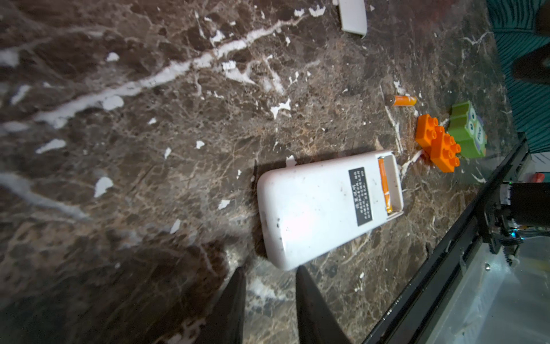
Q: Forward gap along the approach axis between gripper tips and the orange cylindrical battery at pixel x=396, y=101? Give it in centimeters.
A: The forward offset of the orange cylindrical battery at pixel x=396, y=101 from the gripper's fingertips along the gripper's pointing direction is 14.7 centimeters.
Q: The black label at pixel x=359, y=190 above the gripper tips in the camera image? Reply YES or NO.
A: YES.
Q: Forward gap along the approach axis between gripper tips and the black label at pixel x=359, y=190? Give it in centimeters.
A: Only counting the approach direction, the black label at pixel x=359, y=190 is forward of the fingertip plane by 5.4 centimeters.
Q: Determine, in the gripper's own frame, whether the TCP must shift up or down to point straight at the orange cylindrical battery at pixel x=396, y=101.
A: In the gripper's own frame, the vertical direction toward the orange cylindrical battery at pixel x=396, y=101 is up.
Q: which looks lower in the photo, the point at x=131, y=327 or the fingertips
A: In the photo, the point at x=131, y=327 appears lower than the fingertips.
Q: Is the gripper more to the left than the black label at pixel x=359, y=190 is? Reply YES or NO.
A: YES
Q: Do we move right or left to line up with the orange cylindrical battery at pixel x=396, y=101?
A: Relative to my fingers, the orange cylindrical battery at pixel x=396, y=101 is on my right.
